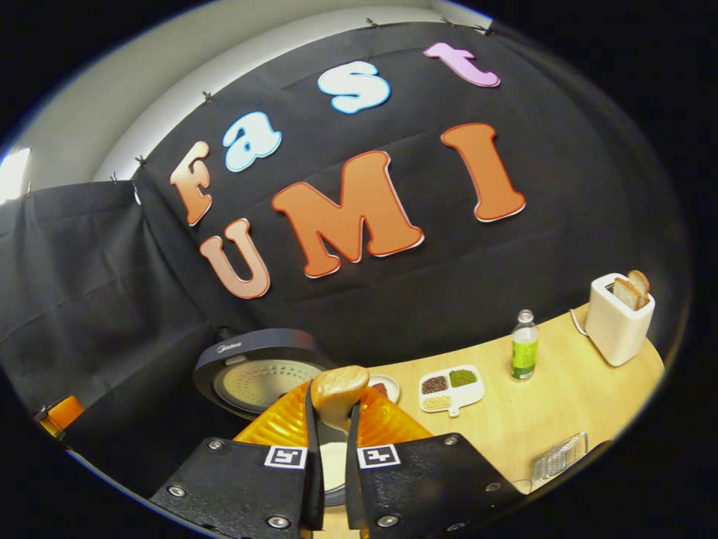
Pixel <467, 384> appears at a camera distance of 20 in.
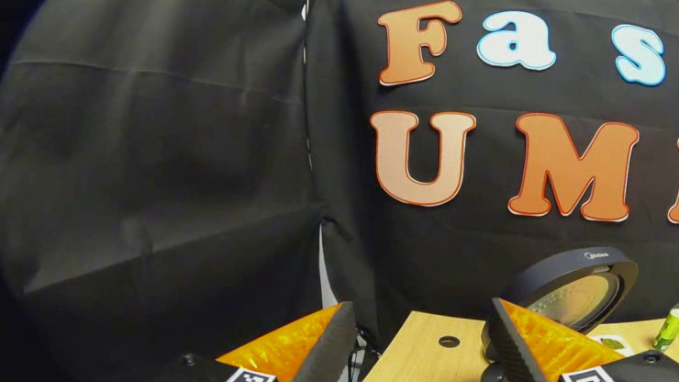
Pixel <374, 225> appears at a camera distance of 41 in.
